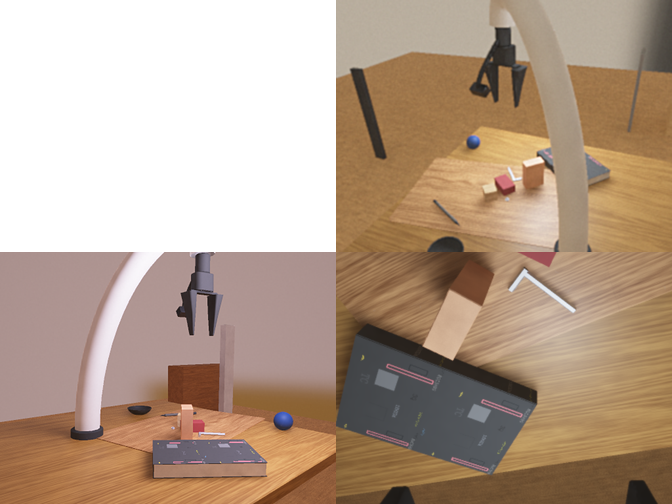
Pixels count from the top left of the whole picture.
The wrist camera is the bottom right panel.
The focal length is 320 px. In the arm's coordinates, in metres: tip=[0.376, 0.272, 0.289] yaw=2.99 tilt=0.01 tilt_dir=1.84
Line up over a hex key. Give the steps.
Hex key: at (541, 286)
Where the gripper would land: (533, 258)
Gap right in the picture ≈ 0.007 m
Gap up in the picture ≈ -0.027 m
Picture right, in the arm's axes = (cos(yaw), sin(yaw)) = (cos(2.99), sin(2.99)) = (-0.989, 0.151)
Picture up, in the arm's axes = (-sin(yaw), cos(yaw)) = (-0.151, -0.989)
Move = gap right · picture right + gap up · picture up = 0.007 · (-0.989, 0.151) + (-0.027) · (-0.151, -0.989) = (-0.003, 0.028) m
Target = tip + move = (0.376, 0.272) + (-0.003, 0.028) = (0.373, 0.300) m
Length of the move = √((-0.003)² + 0.028²) = 0.028 m
Already lined up (within 0.02 m)? 0.028 ≥ 0.02, so no
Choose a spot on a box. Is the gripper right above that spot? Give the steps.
Box: at (459, 310)
Where the gripper would land: (533, 258)
Gap right in the picture ≈ -0.062 m
Gap up in the picture ≈ -0.018 m
Picture right, in the arm's axes = (cos(yaw), sin(yaw)) = (cos(2.99), sin(2.99)) = (-0.989, 0.151)
Picture up, in the arm's axes = (-sin(yaw), cos(yaw)) = (-0.151, -0.989)
Move = gap right · picture right + gap up · picture up = -0.062 · (-0.989, 0.151) + (-0.018) · (-0.151, -0.989) = (0.064, 0.008) m
Target = tip + move = (0.376, 0.272) + (0.064, 0.008) = (0.440, 0.280) m
Length of the move = √(0.064² + 0.008²) = 0.064 m
Lined up (within 0.02 m)? 0.064 ≥ 0.02, so no
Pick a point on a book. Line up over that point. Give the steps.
Book: at (430, 402)
Where the gripper would land: (533, 258)
Gap right in the picture ≈ -0.136 m
Gap up in the picture ≈ -0.165 m
Picture right, in the arm's axes = (cos(yaw), sin(yaw)) = (cos(2.99), sin(2.99)) = (-0.989, 0.151)
Picture up, in the arm's axes = (-sin(yaw), cos(yaw)) = (-0.151, -0.989)
Move = gap right · picture right + gap up · picture up = -0.136 · (-0.989, 0.151) + (-0.165) · (-0.151, -0.989) = (0.159, 0.143) m
Target = tip + move = (0.376, 0.272) + (0.159, 0.143) = (0.535, 0.415) m
Length of the move = √(0.159² + 0.143²) = 0.214 m
Already lined up (within 0.02 m)? 0.214 ≥ 0.02, so no
